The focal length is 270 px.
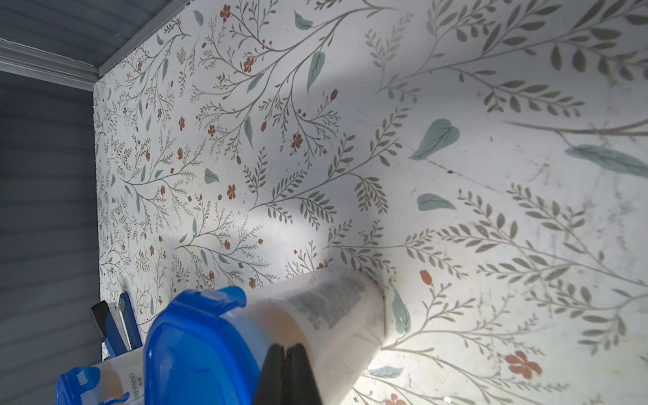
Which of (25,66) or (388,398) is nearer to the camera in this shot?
(388,398)

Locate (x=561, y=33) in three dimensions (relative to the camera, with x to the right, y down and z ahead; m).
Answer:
(0.125, -0.083, 0.163)

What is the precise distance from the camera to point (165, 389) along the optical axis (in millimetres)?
115

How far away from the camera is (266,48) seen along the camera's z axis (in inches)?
10.95

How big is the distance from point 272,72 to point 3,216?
671 millimetres

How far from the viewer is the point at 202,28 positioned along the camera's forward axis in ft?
1.10

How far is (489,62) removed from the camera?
0.18 meters

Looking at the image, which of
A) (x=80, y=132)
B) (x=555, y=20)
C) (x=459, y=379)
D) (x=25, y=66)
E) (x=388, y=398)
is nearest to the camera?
(x=555, y=20)

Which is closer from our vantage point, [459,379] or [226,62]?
[459,379]

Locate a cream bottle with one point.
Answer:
[328, 302]

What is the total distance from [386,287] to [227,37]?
306 mm

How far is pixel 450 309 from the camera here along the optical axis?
0.642 feet

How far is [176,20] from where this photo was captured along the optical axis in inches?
14.55

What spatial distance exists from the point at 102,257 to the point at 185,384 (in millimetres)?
666

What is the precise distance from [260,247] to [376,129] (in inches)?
6.52

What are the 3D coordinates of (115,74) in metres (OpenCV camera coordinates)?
(-0.416, -0.238, 0.499)

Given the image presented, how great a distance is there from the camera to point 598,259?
6.26 inches

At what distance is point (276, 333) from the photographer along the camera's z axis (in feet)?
0.36

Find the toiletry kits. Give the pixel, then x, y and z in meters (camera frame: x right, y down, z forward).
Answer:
[134,381], at (-0.208, 0.184, 0.274)
